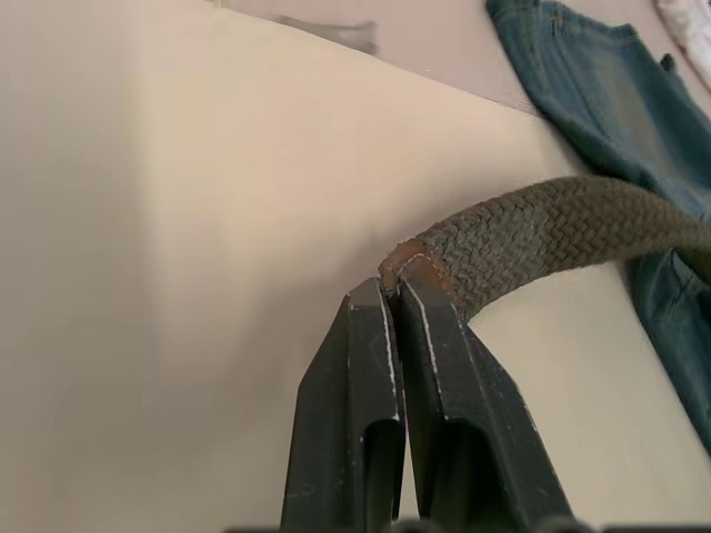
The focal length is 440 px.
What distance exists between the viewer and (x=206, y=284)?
0.100 meters

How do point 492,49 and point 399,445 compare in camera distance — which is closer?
point 399,445

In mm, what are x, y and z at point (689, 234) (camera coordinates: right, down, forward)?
(134, -12, 172)

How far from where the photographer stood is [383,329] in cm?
7.3

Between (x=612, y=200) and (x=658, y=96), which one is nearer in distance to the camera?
(x=612, y=200)

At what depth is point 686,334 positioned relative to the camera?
20.9 cm

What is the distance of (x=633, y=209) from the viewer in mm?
156

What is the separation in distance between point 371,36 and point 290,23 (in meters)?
0.040

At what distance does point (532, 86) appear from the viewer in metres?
0.247

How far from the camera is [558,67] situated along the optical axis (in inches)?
10.73

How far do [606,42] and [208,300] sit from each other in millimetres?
378

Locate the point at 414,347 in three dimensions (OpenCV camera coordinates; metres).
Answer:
(0.010, 0.014, 0.072)

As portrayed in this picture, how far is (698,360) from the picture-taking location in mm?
209

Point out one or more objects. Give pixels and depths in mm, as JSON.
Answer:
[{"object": "tan table", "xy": [168, 221], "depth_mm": 102}, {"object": "denim shorts", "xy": [600, 90], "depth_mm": 293}, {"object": "braided belt", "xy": [556, 234], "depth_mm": 143}]

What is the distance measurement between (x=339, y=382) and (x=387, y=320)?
1.4 centimetres

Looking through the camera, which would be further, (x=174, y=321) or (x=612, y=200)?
(x=612, y=200)

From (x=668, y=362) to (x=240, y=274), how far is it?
212mm

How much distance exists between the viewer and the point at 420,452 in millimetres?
67
